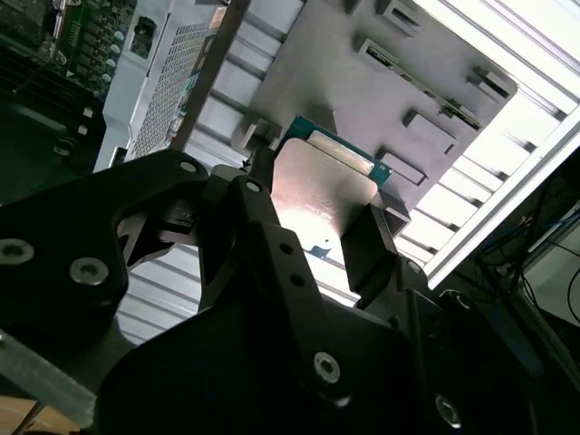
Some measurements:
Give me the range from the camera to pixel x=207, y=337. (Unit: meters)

The depth is 0.066 metres.

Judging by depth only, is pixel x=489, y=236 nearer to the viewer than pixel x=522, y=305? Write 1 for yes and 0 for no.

0

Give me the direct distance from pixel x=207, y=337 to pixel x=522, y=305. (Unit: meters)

Looks like 1.302 metres.

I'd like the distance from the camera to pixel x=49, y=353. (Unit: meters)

0.056 metres, roughly.

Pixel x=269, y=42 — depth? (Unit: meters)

Approximately 0.339 metres.

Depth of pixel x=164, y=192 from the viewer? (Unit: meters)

Roughly 0.093 metres from the viewpoint.

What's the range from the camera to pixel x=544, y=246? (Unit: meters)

About 1.267 metres from the camera.

